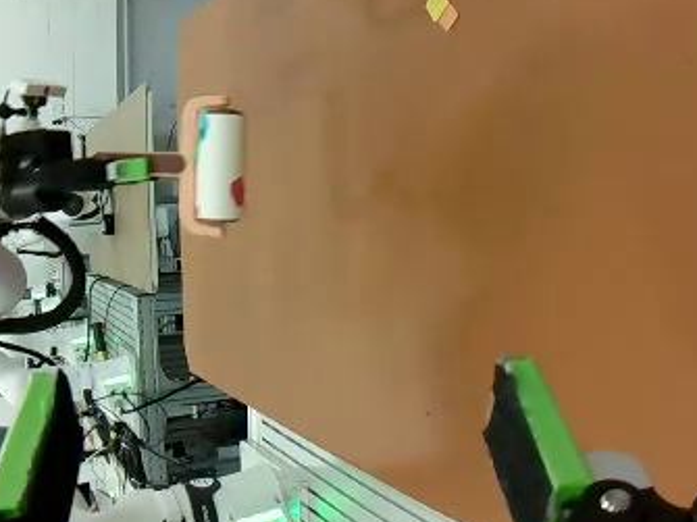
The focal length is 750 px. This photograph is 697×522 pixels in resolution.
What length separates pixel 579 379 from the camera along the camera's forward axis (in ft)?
1.54

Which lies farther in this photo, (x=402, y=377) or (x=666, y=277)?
(x=402, y=377)

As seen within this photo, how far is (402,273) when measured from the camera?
25.79 inches

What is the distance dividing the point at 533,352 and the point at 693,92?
0.691ft

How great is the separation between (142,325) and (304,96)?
1.59 m

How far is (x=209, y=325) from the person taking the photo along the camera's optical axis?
1147 millimetres

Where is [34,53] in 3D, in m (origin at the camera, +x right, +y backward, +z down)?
(-1.776, -3.894, -1.165)

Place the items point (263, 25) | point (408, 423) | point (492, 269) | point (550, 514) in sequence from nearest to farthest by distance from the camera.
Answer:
1. point (550, 514)
2. point (492, 269)
3. point (408, 423)
4. point (263, 25)

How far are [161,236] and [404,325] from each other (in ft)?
5.11

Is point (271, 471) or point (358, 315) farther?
point (271, 471)

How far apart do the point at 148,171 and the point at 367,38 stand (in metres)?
0.25

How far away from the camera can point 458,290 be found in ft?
1.91

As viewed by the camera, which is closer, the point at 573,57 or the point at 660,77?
the point at 660,77

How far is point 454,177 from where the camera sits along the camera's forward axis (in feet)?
1.90

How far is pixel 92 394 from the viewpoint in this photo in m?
2.37

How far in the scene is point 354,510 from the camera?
94.6cm

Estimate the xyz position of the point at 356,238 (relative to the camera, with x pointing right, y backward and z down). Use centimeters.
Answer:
(0.8, -72.1, -2.2)

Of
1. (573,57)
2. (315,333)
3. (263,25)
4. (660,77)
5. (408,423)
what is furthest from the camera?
(263,25)

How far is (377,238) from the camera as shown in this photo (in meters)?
0.69

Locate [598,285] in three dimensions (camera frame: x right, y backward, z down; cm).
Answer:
(15.5, -45.2, 1.7)

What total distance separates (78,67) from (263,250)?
3.60m

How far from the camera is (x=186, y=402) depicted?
2.47m

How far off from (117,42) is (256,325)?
147.47 inches
